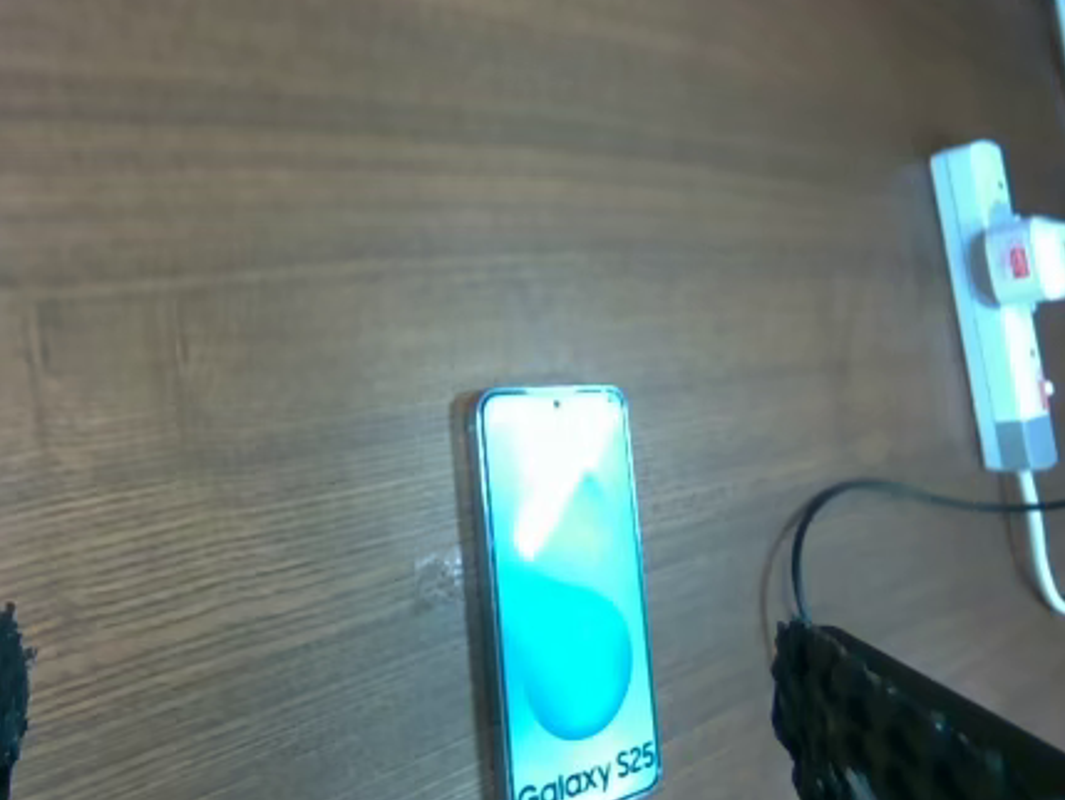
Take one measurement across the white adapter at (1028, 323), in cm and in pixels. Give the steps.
True size ~ 19.8 cm
Endpoints: (997, 146), (1053, 464)
Size in pixels = sqrt((1053 - 997)**2 + (464 - 146)**2) = 323 px
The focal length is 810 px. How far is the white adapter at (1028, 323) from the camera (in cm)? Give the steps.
Distance from the camera = focal length * true size / size in pixels = 810 * 19.8 / 323 = 49.7 cm
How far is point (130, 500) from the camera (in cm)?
21.0
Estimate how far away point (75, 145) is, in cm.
21.5
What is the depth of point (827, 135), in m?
0.436
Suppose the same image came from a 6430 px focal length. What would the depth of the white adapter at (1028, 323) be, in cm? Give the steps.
Distance from the camera = focal length * true size / size in pixels = 6430 * 19.8 / 323 = 394.2 cm
